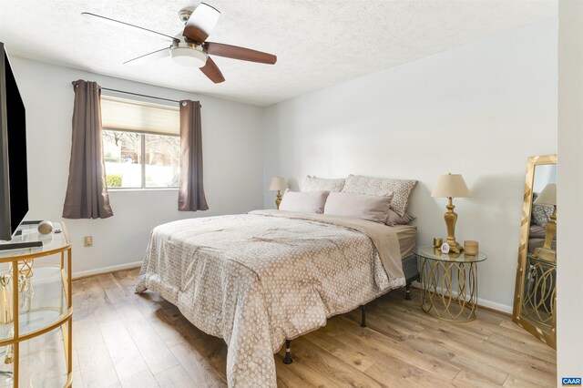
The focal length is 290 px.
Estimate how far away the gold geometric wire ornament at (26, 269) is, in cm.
161.3
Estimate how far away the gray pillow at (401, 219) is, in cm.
290.6
